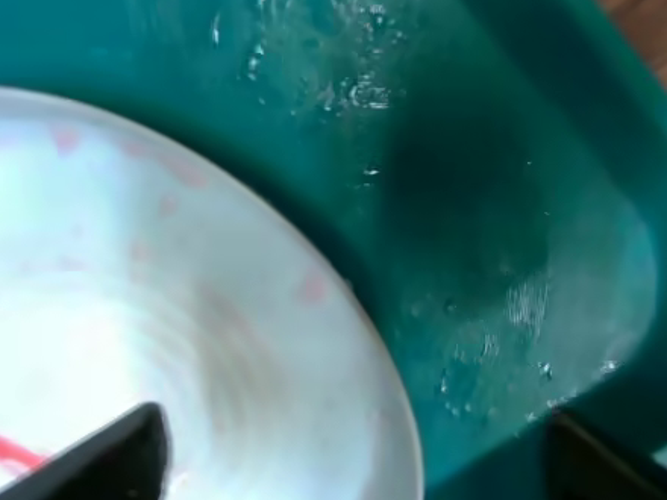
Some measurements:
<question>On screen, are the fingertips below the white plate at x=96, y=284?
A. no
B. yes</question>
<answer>B.</answer>
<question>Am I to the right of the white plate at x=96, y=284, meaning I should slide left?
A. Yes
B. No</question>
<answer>A.</answer>
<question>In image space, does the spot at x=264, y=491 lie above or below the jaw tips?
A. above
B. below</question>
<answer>B.</answer>
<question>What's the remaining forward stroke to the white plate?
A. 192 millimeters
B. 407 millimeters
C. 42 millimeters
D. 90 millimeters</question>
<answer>C.</answer>
